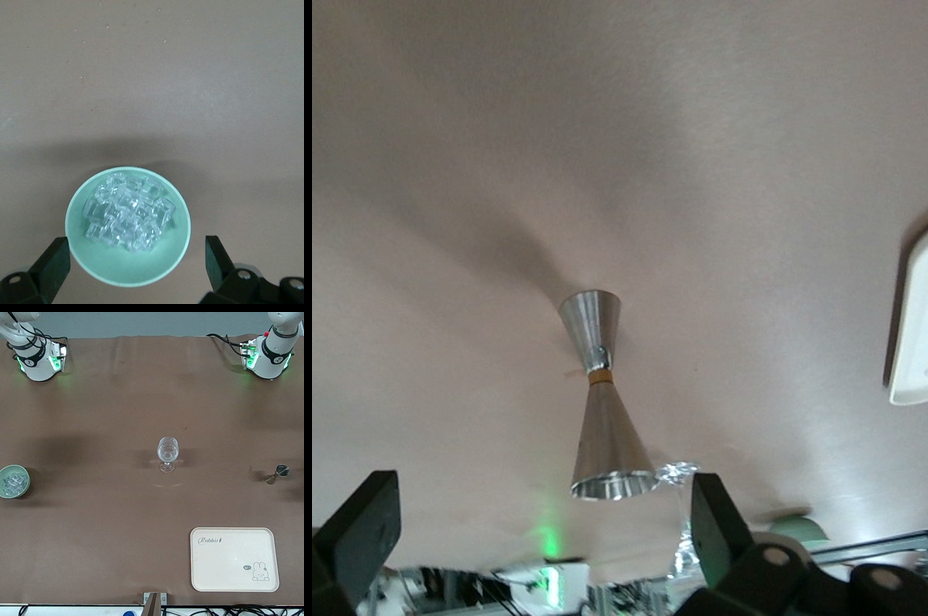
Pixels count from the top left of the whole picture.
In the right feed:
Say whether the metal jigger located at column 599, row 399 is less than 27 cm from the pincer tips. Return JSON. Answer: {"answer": true}
